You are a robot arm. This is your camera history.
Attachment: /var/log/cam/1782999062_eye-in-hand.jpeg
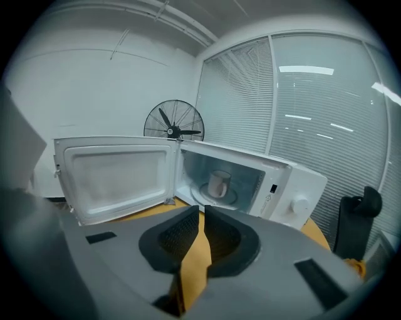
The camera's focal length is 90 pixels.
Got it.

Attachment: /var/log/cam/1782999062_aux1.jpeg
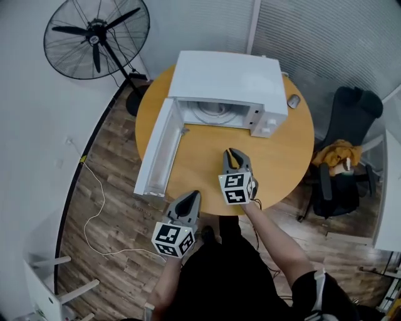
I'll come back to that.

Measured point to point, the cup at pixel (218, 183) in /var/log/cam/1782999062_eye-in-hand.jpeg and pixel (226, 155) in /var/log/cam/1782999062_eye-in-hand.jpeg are one hundred twenty-eight millimetres apart.
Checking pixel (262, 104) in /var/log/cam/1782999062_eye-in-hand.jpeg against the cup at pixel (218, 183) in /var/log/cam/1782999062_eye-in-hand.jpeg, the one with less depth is the cup at pixel (218, 183) in /var/log/cam/1782999062_eye-in-hand.jpeg.
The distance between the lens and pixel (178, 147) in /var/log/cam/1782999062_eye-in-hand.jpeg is three hundred thirty-six millimetres.
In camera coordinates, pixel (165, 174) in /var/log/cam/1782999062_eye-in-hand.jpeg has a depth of three hundred twenty-five millimetres.
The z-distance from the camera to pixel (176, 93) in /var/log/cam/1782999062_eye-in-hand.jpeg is one thousand two hundred twenty-five millimetres.
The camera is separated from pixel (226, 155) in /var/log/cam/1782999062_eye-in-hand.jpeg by two hundred fifty-four millimetres.
